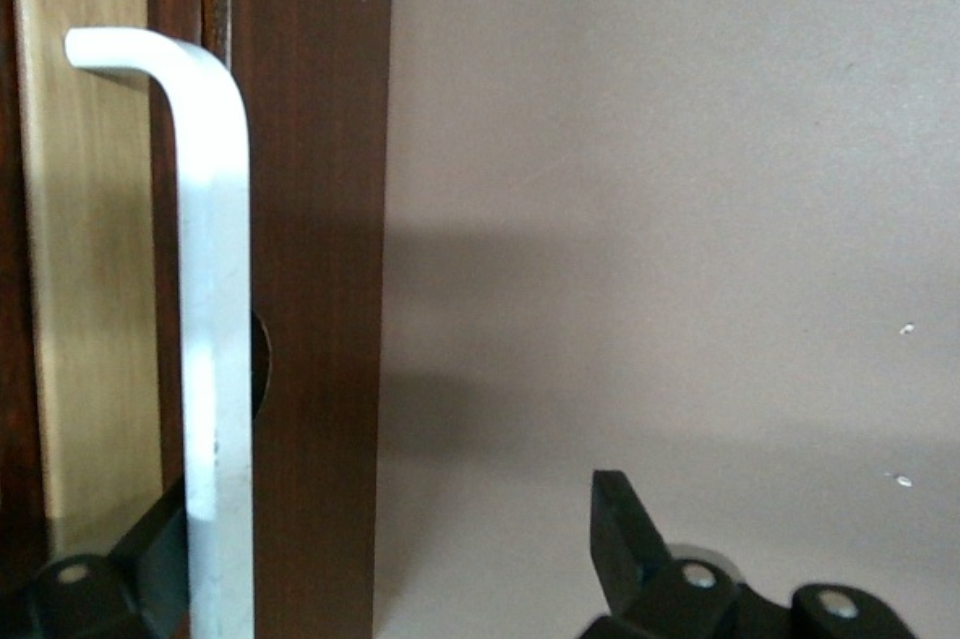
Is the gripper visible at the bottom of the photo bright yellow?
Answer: No, the gripper is black.
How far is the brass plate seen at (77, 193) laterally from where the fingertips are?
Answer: 6.2 centimeters left
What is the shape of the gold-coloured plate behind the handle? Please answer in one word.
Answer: Rectangular
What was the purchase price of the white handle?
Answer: The price of the handle cannot be determined from the photo.
